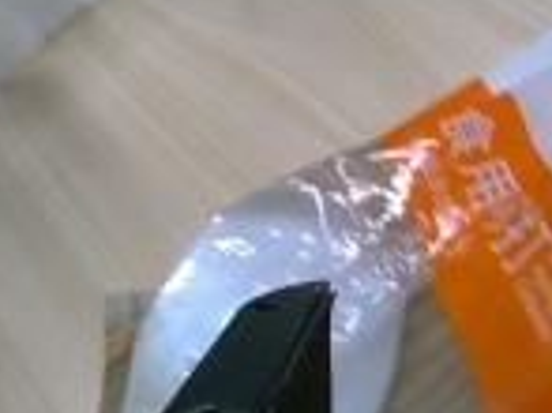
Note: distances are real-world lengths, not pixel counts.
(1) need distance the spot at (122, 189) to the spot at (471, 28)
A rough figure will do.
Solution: 13cm.
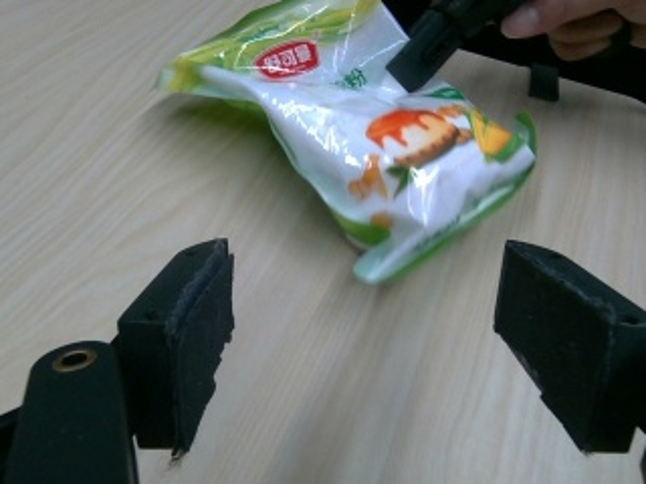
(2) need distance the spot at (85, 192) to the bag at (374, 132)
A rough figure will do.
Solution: 16cm.
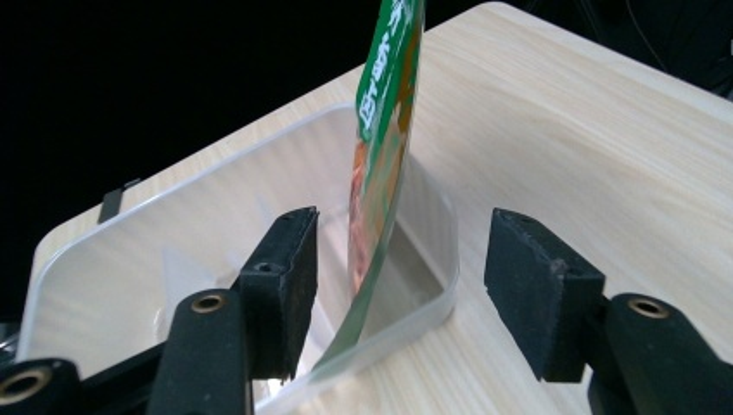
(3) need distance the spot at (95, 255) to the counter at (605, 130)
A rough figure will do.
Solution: 39cm.
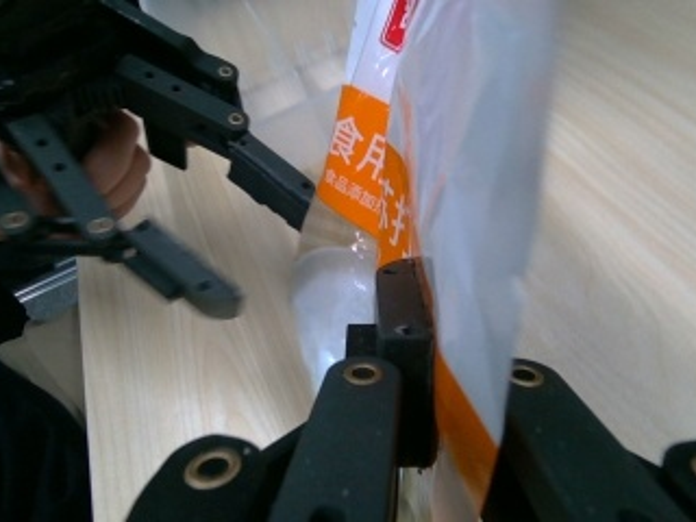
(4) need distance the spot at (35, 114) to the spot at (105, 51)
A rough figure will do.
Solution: 3cm.
